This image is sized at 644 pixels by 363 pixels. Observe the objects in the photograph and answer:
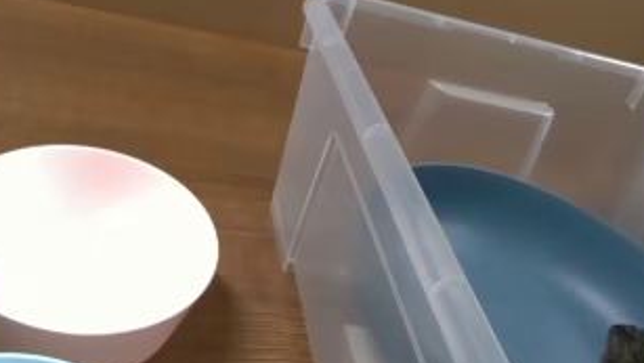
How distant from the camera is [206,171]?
43.8cm

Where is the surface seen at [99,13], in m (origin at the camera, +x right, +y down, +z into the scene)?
(-0.194, -0.146, 0.571)

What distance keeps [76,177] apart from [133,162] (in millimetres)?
29

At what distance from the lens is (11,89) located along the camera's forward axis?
43.9cm

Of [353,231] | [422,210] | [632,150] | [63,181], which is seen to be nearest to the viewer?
[422,210]

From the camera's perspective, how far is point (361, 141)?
258mm

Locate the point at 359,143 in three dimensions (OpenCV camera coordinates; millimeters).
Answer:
(14, -15, 272)

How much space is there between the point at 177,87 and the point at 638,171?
338 mm

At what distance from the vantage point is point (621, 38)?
712 millimetres

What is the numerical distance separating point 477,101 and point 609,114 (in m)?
0.103

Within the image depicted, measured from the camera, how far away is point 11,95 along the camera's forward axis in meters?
0.435

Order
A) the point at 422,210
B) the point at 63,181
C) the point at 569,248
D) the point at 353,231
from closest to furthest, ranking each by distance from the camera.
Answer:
the point at 422,210, the point at 353,231, the point at 63,181, the point at 569,248

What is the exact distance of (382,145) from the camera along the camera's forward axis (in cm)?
25.8

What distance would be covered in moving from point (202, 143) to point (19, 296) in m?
0.182

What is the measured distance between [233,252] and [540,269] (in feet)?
0.593

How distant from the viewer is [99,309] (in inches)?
12.57

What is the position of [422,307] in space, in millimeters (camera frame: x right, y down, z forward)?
(30, 38, 217)

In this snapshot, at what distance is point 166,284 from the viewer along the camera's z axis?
12.56 inches

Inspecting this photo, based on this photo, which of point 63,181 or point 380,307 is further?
point 63,181

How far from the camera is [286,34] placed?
0.631 m

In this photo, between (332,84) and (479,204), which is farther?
(479,204)

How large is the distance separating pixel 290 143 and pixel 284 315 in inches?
3.82

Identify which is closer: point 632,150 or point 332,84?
point 332,84
